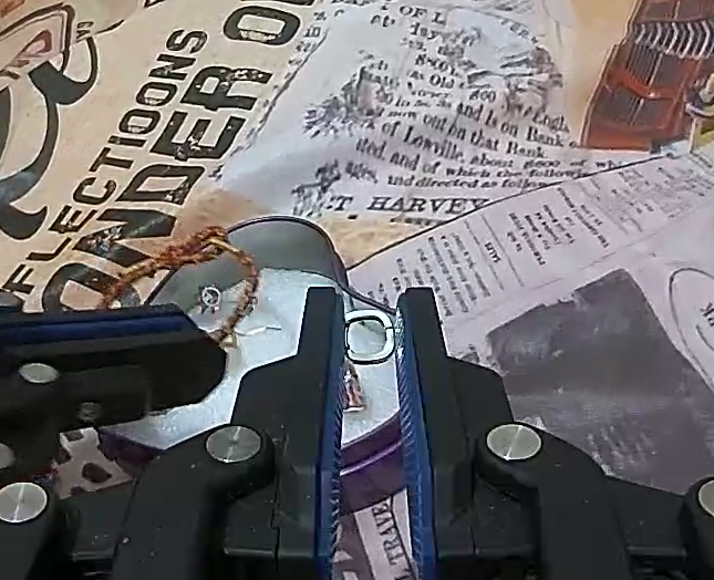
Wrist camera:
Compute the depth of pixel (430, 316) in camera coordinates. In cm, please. 11.2
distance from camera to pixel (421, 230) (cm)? 26.5
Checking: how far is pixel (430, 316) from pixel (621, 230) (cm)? 16.0
